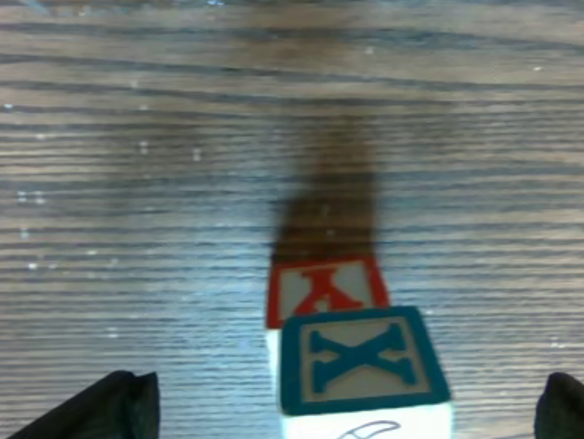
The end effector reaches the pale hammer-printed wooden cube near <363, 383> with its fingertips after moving 0.3 inches to the right, 0.2 inches up and 0.1 inches back.
